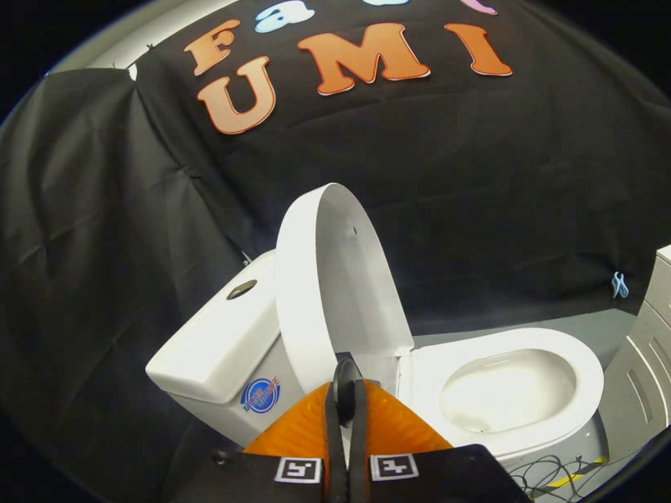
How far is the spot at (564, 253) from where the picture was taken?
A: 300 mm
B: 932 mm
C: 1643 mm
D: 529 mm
B

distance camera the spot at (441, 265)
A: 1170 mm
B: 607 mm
A

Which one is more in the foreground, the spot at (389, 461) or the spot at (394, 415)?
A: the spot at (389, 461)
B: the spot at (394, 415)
A

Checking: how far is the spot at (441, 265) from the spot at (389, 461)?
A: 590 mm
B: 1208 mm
B

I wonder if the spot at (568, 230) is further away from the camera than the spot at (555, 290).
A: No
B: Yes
A

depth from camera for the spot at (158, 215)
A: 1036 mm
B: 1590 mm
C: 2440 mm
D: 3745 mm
A

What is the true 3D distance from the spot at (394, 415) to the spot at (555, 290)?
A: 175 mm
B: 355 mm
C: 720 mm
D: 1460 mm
D

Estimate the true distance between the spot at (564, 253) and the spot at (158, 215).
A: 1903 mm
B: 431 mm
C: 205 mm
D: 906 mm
A

